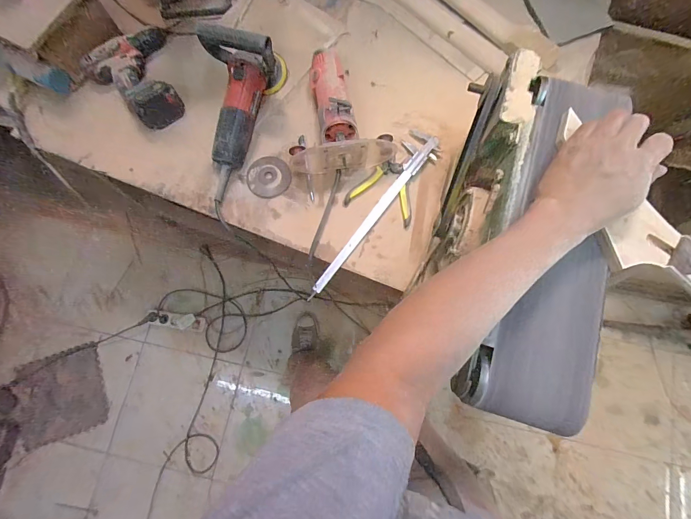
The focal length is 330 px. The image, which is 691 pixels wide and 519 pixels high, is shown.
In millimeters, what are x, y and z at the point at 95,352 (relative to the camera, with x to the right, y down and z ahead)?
(-992, 367, 1311)

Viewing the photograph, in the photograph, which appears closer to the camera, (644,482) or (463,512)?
(463,512)

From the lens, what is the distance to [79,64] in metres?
0.67

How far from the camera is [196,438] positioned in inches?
47.44

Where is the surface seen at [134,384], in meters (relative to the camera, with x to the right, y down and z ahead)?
(-0.780, 0.463, 1.225)

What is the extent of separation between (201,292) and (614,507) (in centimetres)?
170.0

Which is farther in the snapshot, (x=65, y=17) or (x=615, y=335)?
(x=615, y=335)

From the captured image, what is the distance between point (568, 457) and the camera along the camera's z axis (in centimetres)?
119.6

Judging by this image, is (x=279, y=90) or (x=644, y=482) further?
(x=644, y=482)

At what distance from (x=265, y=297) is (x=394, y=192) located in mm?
819

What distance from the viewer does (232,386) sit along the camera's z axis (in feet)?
4.07

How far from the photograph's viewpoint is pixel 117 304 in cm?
135.0

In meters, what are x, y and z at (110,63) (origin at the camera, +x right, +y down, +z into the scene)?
(-0.481, -0.400, 0.677)

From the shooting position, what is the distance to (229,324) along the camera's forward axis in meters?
1.28

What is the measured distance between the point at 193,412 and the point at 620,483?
1.56 meters

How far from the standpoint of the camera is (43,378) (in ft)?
3.77

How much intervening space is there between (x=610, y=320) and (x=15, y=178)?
8.391ft

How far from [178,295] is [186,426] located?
0.48m

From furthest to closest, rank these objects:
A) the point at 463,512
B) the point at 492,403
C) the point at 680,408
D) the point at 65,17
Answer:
the point at 680,408 > the point at 65,17 > the point at 463,512 > the point at 492,403

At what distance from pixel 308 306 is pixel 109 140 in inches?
31.17

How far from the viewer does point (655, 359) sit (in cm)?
120.9

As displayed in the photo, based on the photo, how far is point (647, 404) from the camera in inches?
48.32

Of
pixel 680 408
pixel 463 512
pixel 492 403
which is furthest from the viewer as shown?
pixel 680 408
